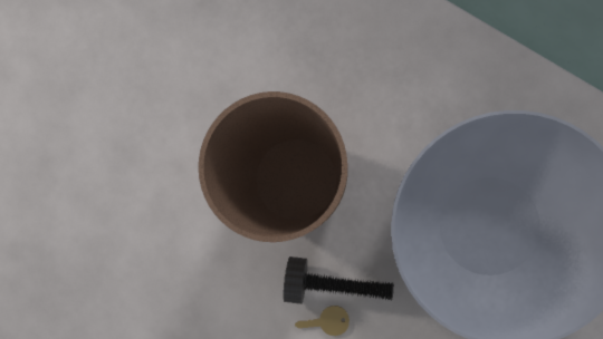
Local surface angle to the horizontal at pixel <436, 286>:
42 degrees
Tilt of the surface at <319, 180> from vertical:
90 degrees
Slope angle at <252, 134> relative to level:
86 degrees
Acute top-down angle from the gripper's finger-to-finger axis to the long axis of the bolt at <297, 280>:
7 degrees
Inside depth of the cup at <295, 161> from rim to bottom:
4.8 inches
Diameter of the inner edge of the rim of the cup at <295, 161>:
3.4 inches
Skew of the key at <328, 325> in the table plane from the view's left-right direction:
26 degrees
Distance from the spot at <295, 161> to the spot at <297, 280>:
4.1 inches
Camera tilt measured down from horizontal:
82 degrees
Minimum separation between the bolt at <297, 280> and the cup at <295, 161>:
1.0 inches
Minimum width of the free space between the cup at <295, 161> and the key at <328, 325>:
3.0 inches
